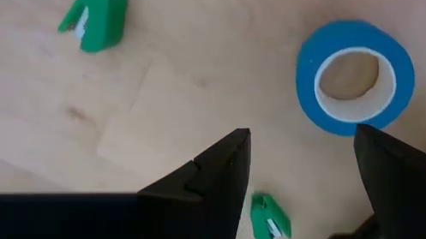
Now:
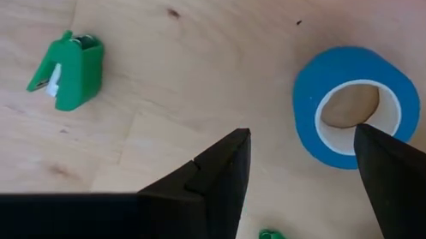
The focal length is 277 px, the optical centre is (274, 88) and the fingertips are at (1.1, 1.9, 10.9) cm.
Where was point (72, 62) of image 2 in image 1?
[99, 8]
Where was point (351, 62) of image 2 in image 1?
[354, 32]
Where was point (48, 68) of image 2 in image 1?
[77, 12]
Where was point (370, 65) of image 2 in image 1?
[372, 35]
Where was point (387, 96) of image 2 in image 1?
[385, 68]
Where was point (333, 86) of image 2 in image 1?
[334, 52]
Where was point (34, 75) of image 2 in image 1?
[64, 17]
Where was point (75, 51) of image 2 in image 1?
out of view
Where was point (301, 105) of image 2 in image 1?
[303, 70]
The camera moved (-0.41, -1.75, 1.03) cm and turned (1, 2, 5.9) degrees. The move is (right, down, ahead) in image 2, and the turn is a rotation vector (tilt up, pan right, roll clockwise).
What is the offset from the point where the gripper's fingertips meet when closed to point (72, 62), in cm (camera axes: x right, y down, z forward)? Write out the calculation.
Match in image 1: (99, 8)
Lens distortion: small
Corrected for the turn = (99, 8) rotated by (-1, -2, -5.9) degrees = (79, 31)
Parallax in y = 31 - 62 = -31 px
Pixels from centre = 31 - 88 = -57 px
Depth = (focal length * move down - pixels from centre * move ahead) / parallax = (277 * (-1.75) - (-57) * 1.03) / (-31) = (-484.75 - (-58.71)) / (-31) = -426.04 / (-31) = 13.7 cm
Right of the camera = (x - centre x) * depth / focal length = (72 - 274) * 13.7 / 277 = -10.0 cm
Down from the camera = (y - centre y) * depth / focal length = (62 - 88) * 13.7 / 277 = -1.3 cm
Offset = (right, down, depth) - fingertips = (-10.0, -1.3, 13.7) - (1.1, 1.9, 10.9) = (-11.1, -3.2, 2.8) cm
Is that point where the fingertips would close? no
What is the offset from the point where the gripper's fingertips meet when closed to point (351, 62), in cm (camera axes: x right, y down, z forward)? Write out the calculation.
Match in image 1: (354, 32)
Lens distortion: small
Corrected for the turn = (354, 32) rotated by (-1, -2, -5.9) degrees = (338, 30)
Parallax in y = 30 - 62 = -32 px
Pixels from centre = 30 - 88 = -58 px
Depth = (focal length * move down - pixels from centre * move ahead) / parallax = (277 * (-1.75) - (-58) * 1.03) / (-32) = (-484.75 - (-59.74)) / (-32) = -425.01 / (-32) = 13.3 cm
Right of the camera = (x - centre x) * depth / focal length = (351 - 274) * 13.3 / 277 = 3.7 cm
Down from the camera = (y - centre y) * depth / focal length = (62 - 88) * 13.3 / 277 = -1.2 cm
Offset = (right, down, depth) - fingertips = (3.7, -1.2, 13.3) - (1.1, 1.9, 10.9) = (2.6, -3.1, 2.4) cm
Is that point where the fingertips would close? no
